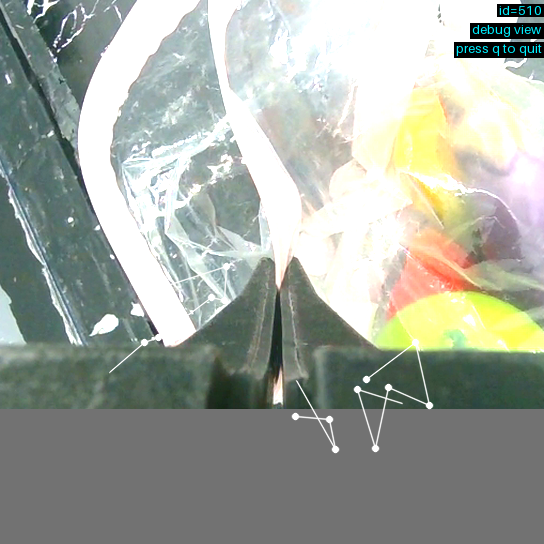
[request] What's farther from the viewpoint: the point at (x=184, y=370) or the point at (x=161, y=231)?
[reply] The point at (x=161, y=231) is further.
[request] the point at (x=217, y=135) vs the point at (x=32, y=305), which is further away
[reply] Farther: the point at (x=32, y=305)
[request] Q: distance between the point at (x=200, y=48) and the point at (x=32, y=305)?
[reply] ~25.5 centimeters
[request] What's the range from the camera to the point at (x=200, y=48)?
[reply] Close to 33.7 centimeters.
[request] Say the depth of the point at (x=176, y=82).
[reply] Roughly 34.7 centimeters from the viewpoint.
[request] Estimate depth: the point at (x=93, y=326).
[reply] Estimated at 37.2 centimeters.
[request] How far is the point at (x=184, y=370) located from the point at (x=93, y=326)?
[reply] I get 37.4 centimeters.
